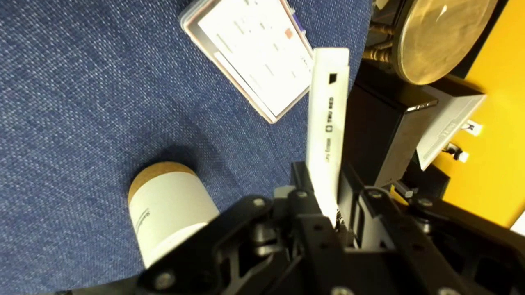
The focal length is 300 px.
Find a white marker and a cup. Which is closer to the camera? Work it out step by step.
White marker: pixel (328, 110), depth ≈ 14.7 cm
Cup: pixel (172, 209), depth ≈ 28.6 cm
Compare the depths: 14.7 < 28.6
Answer: white marker
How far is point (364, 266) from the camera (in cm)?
8.9
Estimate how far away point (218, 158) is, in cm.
39.2
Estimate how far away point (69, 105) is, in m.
0.269
